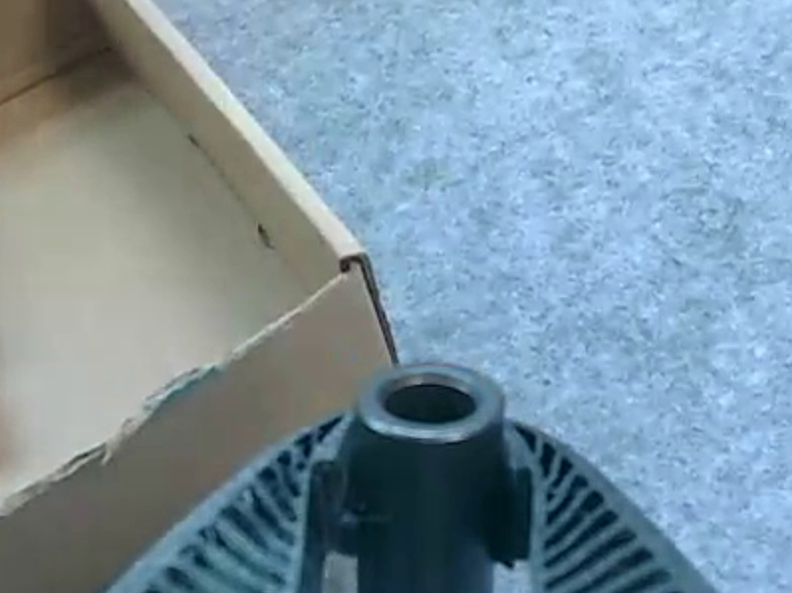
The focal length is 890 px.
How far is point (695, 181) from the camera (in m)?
0.228
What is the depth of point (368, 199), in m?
0.233
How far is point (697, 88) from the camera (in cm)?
24.6
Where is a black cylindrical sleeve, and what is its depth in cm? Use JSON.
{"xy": [423, 560], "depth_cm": 11.8}
